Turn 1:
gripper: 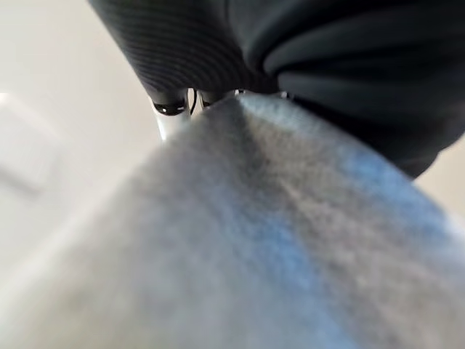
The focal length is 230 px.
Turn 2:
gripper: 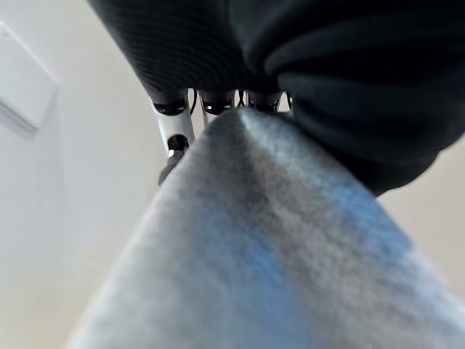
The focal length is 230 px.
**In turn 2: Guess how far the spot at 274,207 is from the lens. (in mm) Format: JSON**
{"result_mm": 77}

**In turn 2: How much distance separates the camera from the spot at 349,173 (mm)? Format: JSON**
{"result_mm": 74}

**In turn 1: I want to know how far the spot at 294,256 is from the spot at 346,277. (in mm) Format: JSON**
{"result_mm": 15}

